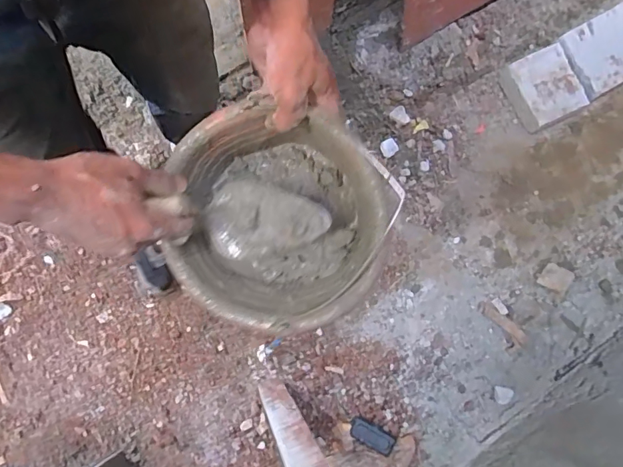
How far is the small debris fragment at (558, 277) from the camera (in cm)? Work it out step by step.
Endpoints: (541, 271), (570, 284)
Physical size ≈ 8.2 cm
Size in the image = sqrt((570 - 541)^2 + (284 - 271)^2) = 32 px
Focal length ≈ 450 px
Depth = focal length * physical size / size in the image = 450 * 8.2 / 32 = 115.3 cm
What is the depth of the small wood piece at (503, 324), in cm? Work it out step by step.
Endpoints: (486, 301), (520, 347)
Physical size ≈ 14.6 cm
Size in the image = sqrt((520 - 486)^2 + (347 - 301)^2) = 57 px
Depth = focal length * physical size / size in the image = 450 * 14.6 / 57 = 115.3 cm
